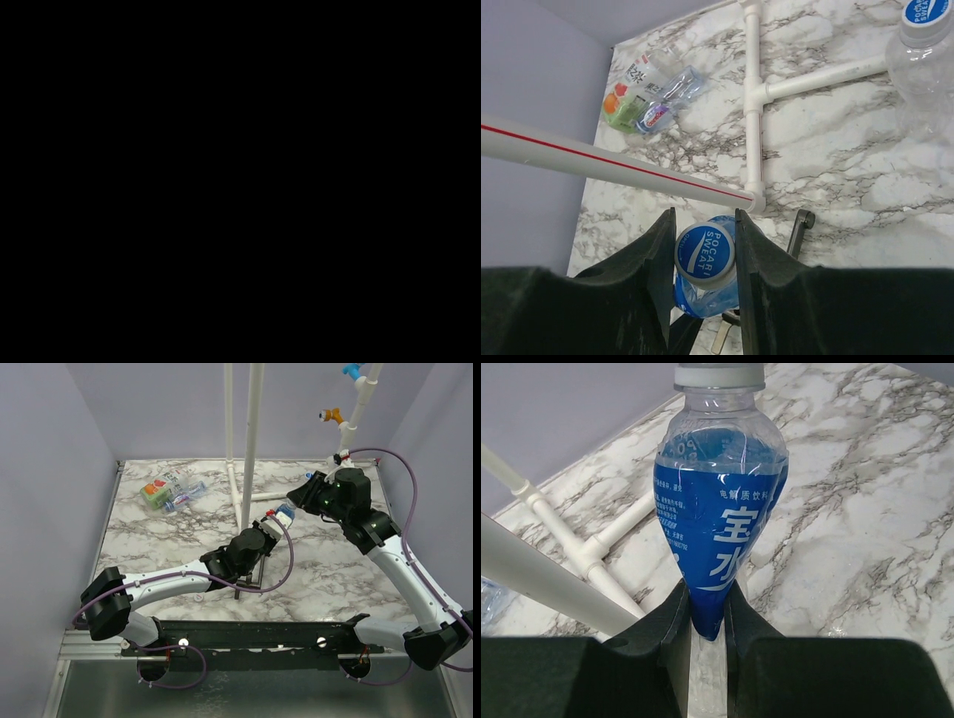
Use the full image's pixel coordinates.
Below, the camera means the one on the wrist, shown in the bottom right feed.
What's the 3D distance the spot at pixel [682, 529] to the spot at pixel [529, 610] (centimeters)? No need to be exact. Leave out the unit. 44
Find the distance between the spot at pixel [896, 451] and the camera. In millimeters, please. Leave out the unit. 437
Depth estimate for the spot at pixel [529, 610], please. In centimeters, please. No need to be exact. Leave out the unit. 44
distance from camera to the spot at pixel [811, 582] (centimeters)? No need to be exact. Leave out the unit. 37
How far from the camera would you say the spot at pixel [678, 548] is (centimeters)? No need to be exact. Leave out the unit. 11
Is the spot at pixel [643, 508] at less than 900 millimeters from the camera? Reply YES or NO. YES
